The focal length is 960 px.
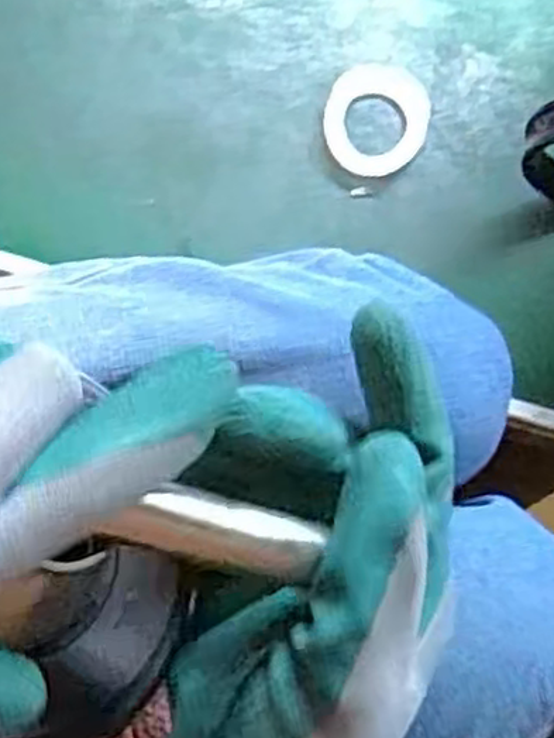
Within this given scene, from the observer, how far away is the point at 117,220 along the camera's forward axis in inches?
20.40

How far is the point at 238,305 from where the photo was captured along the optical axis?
1.233ft

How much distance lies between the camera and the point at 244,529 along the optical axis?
0.251 meters

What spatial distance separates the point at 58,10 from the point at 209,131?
115mm

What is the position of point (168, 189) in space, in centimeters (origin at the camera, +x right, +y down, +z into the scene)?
(-5.9, -9.7, 51.4)

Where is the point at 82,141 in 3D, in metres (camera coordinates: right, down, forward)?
(-0.108, -0.126, 0.525)

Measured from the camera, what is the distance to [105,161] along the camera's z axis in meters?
0.521

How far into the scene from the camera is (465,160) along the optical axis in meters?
0.540

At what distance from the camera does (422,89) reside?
0.542 metres

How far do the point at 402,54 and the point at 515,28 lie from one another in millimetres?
67

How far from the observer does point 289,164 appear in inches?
20.69

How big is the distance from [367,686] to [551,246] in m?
0.340

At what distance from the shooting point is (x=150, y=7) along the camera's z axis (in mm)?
540

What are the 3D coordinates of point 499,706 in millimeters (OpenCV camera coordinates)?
(75, 115, 339)

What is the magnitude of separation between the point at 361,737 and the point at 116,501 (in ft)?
0.311

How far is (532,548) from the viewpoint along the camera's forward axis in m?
0.372

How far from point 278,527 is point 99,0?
39.1cm
